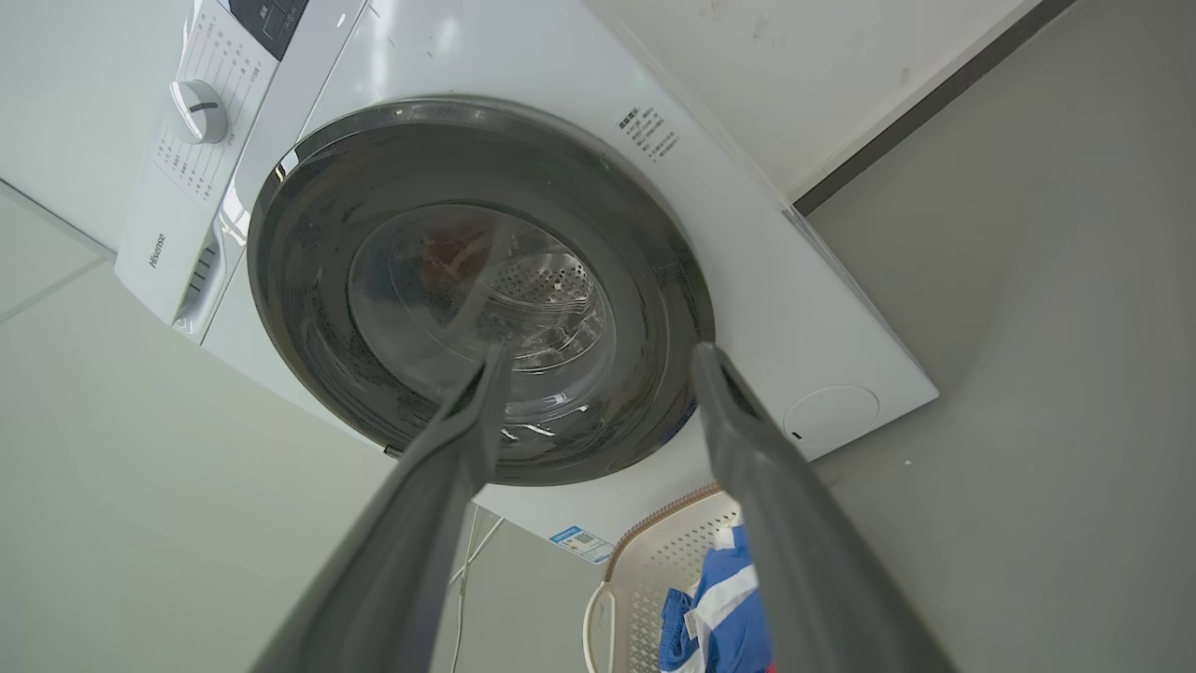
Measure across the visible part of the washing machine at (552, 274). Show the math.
True span ~ 82.0 cm
Opposite edges: (184, 42), (831, 450)
Span in pixels = sqrt((831 - 184)**2 + (450 - 42)**2) = 765 px
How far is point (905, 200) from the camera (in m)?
0.82
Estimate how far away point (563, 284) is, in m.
0.52
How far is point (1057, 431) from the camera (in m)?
0.46
